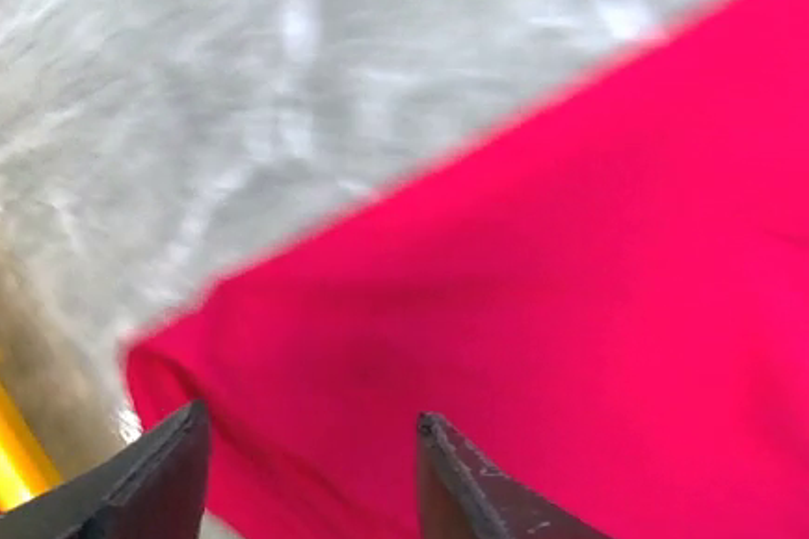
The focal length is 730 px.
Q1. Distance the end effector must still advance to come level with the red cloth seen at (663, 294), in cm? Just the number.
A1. 11.9

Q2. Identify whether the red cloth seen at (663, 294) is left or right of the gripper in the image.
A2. right

